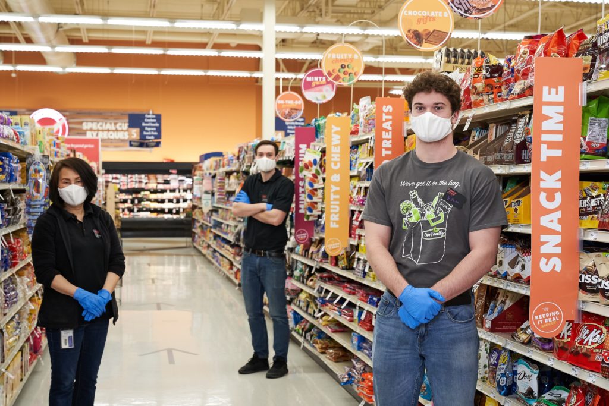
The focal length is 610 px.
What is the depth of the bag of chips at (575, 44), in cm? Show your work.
Edge pixels: (583, 31), (565, 56)
True size ≈ 12.8 cm
Size in the image = sqrt((583 - 565)^2 + (56 - 31)^2) = 31 px
Depth = focal length * true size / size in the image = 610 * 12.8 / 31 = 251.9 cm
